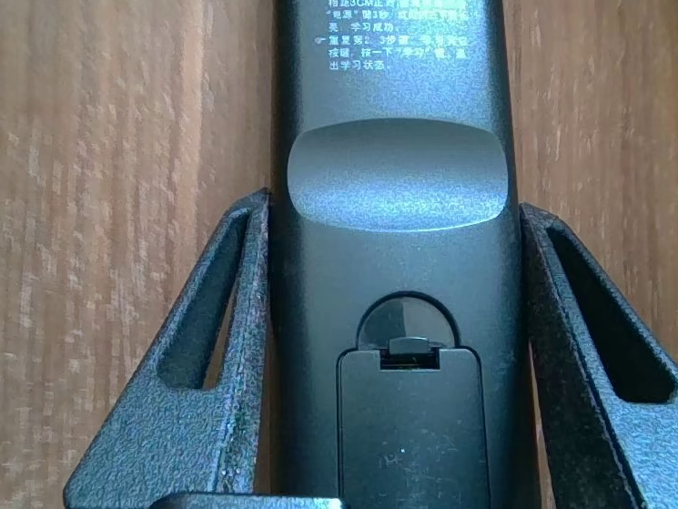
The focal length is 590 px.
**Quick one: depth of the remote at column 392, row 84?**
Around 8.9 centimeters.

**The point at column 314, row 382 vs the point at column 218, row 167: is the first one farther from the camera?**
No.

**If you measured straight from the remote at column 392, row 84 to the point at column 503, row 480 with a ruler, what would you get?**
Around 5.9 centimeters.

